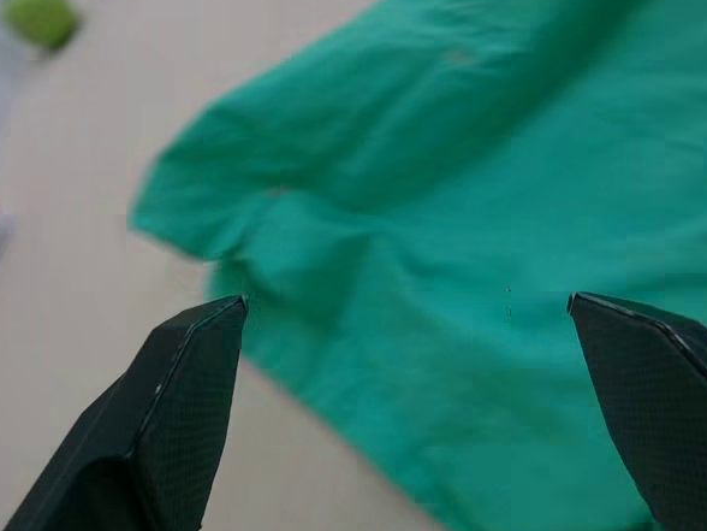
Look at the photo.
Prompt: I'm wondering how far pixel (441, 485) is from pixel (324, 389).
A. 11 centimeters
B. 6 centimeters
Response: B.

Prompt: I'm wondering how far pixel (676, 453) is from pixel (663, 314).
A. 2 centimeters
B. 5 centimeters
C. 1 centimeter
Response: A.

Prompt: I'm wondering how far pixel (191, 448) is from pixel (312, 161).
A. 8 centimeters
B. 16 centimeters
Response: B.

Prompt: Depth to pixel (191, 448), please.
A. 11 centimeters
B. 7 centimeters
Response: B.

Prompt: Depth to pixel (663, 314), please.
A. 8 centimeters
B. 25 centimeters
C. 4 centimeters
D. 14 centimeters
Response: A.

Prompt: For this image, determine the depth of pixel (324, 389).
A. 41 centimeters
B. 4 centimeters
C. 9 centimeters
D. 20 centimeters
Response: D.

